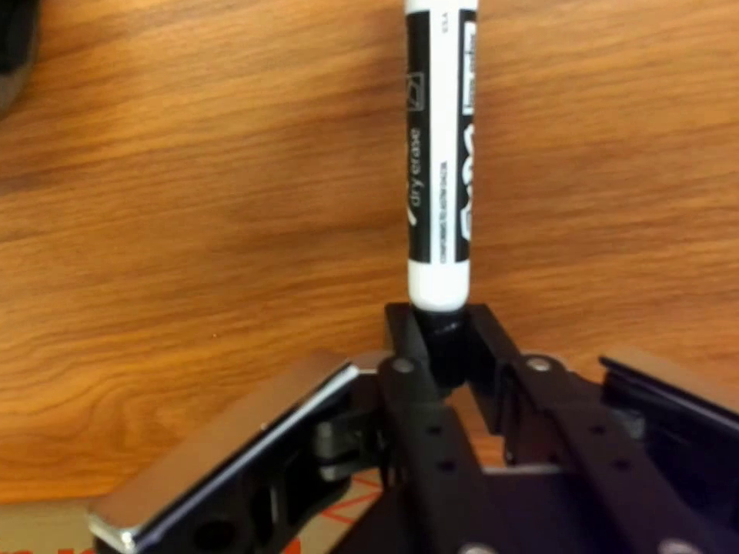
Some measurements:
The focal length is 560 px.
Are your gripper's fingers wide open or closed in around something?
They are closed in around the end of a black and white dry erase marker.

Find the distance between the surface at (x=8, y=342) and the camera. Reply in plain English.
The distance from the camera to the surface at (x=8, y=342) is 0.235 meters.

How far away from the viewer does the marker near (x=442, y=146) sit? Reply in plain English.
The camera is separated from the marker near (x=442, y=146) by 0.143 meters.

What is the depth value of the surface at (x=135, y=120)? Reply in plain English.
From where the picture was taken, the surface at (x=135, y=120) is about 0.197 meters away.

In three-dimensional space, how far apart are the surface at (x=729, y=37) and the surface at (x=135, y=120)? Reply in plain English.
The surface at (x=729, y=37) and the surface at (x=135, y=120) sit about 0.193 meters from each other.

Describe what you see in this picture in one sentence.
A black robotic gripper has its fingertips at the end of a black and white dry erase marker above a brown wood-grain surface.

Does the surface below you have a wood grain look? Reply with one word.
Yes

